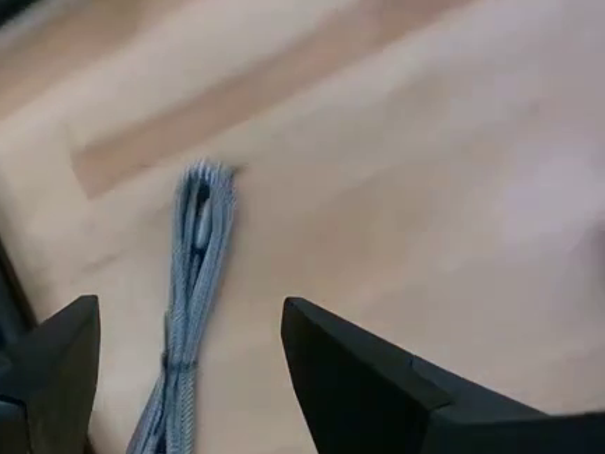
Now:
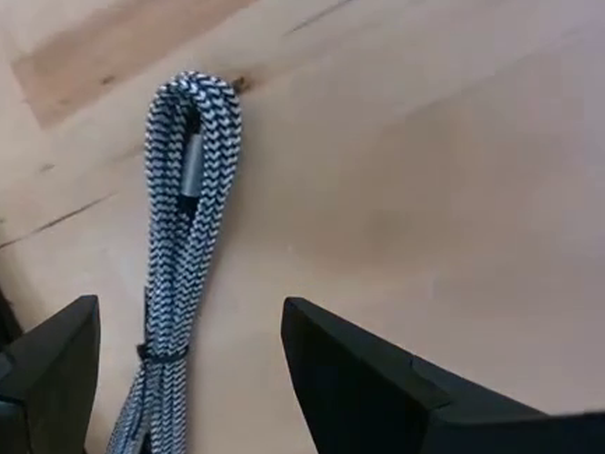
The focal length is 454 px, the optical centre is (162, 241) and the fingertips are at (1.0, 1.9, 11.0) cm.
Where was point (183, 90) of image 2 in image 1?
[201, 172]
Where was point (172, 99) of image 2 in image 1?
[192, 177]
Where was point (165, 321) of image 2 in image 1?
[181, 336]
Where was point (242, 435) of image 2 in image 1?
[239, 437]
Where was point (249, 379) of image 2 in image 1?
[243, 390]
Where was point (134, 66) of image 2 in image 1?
[165, 156]
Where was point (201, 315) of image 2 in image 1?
[206, 340]
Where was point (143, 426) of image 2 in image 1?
[160, 427]
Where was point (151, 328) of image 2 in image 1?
[170, 341]
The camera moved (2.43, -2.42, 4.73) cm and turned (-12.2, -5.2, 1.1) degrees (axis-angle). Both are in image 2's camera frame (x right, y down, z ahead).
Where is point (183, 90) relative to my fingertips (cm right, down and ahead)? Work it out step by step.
Match in image 1: (201, 172)
Lens distortion: small
With the camera's turn undone = (201, 172) rotated by (12.2, 5.2, -1.1) degrees = (244, 65)
Disparity in x = 244 − 183 = 61 px
Pixels from centre = 244 − 162 = 82 px
Depth = (focal length × move right − pixels from centre × move ahead) ÷ disparity = (454 × 2.43 − 82 × 4.73) ÷ 61 = (1103.22 − 387.86) ÷ 61 = 715.36 ÷ 61 = 11.7 cm
Right of the camera = (x − centre x) × depth ÷ focal length = (183 − 162) × 11.7 ÷ 454 = 0.5 cm
Down from the camera = (y − centre y) × depth ÷ focal length = (90 − 241) × 11.7 ÷ 454 = -3.9 cm
Offset = (right, down, depth) − fingertips = (0.5, -3.9, 11.7) − (1.0, 1.9, 11.0) = (-0.5, -5.8, 0.7) cm
Would the fingertips close on that exact spot? no
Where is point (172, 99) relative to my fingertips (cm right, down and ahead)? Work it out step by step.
Match in image 1: (192, 177)
Lens distortion: small
With the camera's turn undone = (192, 177) rotated by (12.2, 5.2, -1.1) degrees = (234, 71)
Disparity in x = 234 − 172 = 62 px
Pixels from centre = 234 − 162 = 72 px
Depth = (focal length × move right − pixels from centre × move ahead) ÷ disparity = (454 × 2.43 − 72 × 4.73) ÷ 62 = (1103.22 − 340.56) ÷ 62 = 762.66 ÷ 62 = 12.3 cm
Right of the camera = (x − centre x) × depth ÷ focal length = (172 − 162) × 12.3 ÷ 454 = 0.3 cm
Down from the camera = (y − centre y) × depth ÷ focal length = (99 − 241) × 12.3 ÷ 454 = -3.8 cm
Offset = (right, down, depth) − fingertips = (0.3, -3.8, 12.3) − (1.0, 1.9, 11.0) = (-0.7, -5.7, 1.3) cm
Would the fingertips close on that exact spot? no
